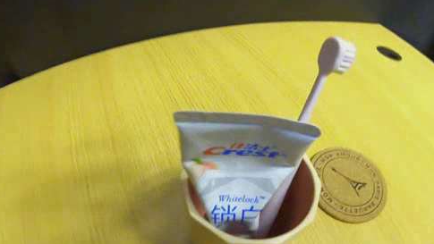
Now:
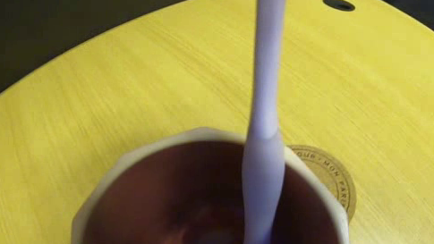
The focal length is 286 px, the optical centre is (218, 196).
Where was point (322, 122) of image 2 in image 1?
[366, 138]
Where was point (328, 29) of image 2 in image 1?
[377, 71]
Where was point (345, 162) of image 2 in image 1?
[381, 168]
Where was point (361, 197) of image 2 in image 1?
[389, 197]
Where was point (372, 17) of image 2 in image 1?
[415, 69]
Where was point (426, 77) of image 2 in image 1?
out of view
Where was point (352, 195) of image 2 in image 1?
[384, 195]
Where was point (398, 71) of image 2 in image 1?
[428, 114]
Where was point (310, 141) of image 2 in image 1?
[356, 147]
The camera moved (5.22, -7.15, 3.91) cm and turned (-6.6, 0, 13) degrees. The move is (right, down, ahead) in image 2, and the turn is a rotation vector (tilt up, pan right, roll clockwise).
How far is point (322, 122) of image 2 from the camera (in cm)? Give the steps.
Same point in image 1: (366, 138)
Lens distortion: too large to triangulate
Depth: about 25.1 cm
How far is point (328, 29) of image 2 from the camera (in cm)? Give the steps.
Same point in image 1: (377, 71)
Lens distortion: too large to triangulate
Depth: about 30.7 cm
